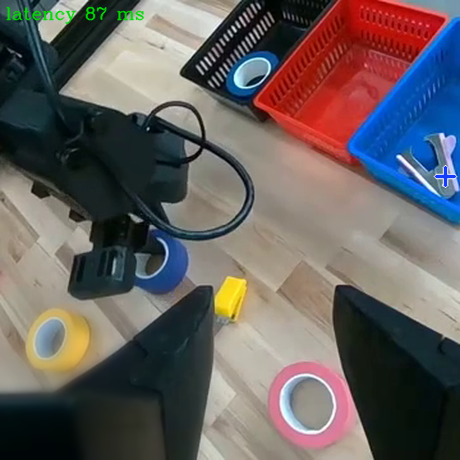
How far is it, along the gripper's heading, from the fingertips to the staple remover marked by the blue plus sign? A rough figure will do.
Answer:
Estimated 0.24 metres.
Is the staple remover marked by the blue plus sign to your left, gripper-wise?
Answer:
no
